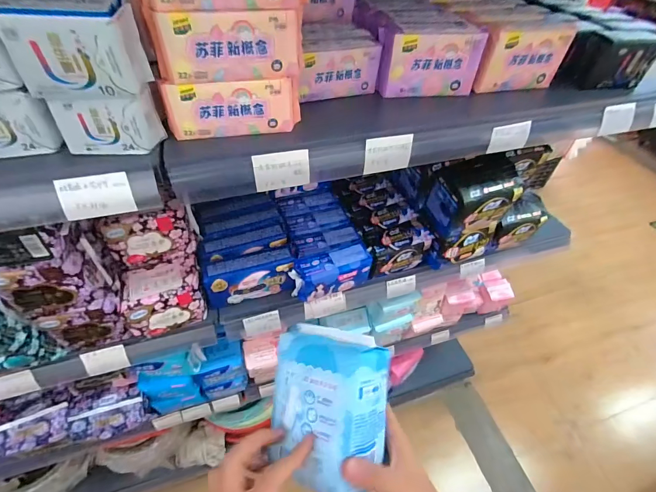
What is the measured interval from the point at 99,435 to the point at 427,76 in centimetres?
95.4

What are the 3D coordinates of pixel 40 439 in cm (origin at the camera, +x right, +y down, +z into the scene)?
(-60.2, 40.4, 69.9)

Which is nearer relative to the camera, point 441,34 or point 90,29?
point 90,29

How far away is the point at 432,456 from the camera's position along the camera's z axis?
4.511 feet

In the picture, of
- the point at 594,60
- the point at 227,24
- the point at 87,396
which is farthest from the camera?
the point at 87,396

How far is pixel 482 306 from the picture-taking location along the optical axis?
105.8cm

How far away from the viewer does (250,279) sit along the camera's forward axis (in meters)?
0.62

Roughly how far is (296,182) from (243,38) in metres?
0.17

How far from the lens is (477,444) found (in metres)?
1.37

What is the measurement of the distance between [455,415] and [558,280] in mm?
955

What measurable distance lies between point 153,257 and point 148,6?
1.283 feet

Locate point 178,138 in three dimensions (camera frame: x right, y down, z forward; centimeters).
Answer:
(-18.7, -13.5, 41.9)

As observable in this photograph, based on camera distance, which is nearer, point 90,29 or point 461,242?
point 90,29

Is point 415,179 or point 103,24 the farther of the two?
point 415,179

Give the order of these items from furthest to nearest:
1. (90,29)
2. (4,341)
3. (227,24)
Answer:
(4,341), (227,24), (90,29)

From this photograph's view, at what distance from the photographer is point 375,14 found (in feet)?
1.77

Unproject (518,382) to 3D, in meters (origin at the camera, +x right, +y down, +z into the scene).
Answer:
(0.895, 0.642, 1.572)

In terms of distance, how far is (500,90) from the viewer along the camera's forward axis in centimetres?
56.9

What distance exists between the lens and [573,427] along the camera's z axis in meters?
1.44

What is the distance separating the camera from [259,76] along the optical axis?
38.7 cm

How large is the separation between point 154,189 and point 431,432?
4.854 feet

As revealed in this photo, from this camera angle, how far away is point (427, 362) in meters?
1.48

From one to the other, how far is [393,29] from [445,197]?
0.29 metres
